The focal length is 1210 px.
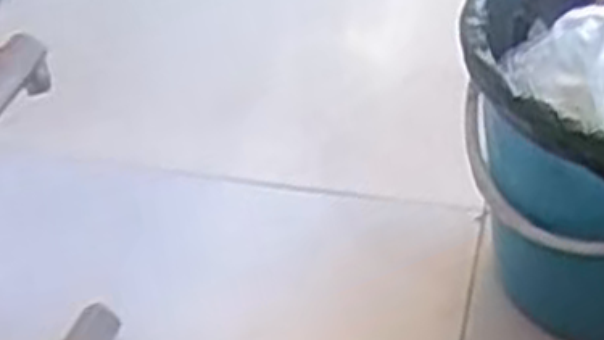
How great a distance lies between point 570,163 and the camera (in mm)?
796

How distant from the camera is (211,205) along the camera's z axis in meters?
1.128

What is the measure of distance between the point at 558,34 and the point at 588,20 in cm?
2.3

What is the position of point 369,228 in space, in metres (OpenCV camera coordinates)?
(0.059, 0.051, 1.066)

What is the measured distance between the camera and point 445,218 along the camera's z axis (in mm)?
1051

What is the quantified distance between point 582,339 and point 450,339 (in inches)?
3.97

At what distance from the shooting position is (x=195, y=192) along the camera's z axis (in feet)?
3.733

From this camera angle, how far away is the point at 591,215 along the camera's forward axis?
82.3cm

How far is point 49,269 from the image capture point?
1075 mm

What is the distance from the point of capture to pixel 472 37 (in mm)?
857

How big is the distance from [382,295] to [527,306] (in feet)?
0.398

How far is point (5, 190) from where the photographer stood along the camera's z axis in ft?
3.612

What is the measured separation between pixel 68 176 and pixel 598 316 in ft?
1.649

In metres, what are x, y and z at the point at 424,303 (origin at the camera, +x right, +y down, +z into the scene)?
(0.099, 0.108, 0.981)

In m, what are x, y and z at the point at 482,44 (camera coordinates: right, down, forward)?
(0.126, -0.088, 0.844)

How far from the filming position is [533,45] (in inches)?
34.83
